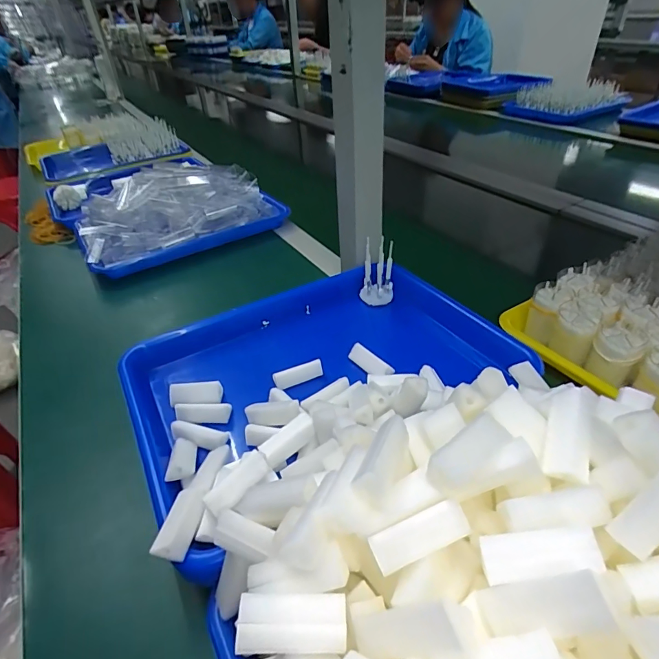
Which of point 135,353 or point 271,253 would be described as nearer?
point 135,353

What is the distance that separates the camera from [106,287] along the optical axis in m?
0.647

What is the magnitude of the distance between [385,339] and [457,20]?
2.277 m

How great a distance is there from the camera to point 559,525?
0.589ft

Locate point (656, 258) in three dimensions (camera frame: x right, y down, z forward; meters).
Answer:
(0.383, -0.083, 0.497)

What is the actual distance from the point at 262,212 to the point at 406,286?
1.275ft

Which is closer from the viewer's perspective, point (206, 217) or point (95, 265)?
point (95, 265)

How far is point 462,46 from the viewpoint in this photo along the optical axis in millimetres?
2050

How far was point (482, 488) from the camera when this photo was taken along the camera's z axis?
0.204 m

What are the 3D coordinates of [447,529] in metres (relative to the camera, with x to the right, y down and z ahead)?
(0.053, 0.090, 0.190)

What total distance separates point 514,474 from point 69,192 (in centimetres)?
99.0

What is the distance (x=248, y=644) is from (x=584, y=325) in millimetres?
397

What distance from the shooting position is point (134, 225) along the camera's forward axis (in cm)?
69.8

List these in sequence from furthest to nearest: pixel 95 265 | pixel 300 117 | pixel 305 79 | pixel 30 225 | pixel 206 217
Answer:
pixel 305 79 > pixel 300 117 > pixel 30 225 > pixel 206 217 > pixel 95 265

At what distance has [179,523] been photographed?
26.9cm

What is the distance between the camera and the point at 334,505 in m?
0.196

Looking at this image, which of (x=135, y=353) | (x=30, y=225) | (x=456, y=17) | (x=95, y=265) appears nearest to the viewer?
(x=135, y=353)

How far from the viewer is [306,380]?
40.5 cm

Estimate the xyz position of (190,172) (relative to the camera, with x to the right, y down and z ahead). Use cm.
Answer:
(-25.2, -28.6, 77.2)

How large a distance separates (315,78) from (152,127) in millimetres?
1527

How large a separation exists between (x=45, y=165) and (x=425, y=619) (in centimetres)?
136.2

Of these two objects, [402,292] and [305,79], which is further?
[305,79]

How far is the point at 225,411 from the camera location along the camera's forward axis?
36.9 centimetres
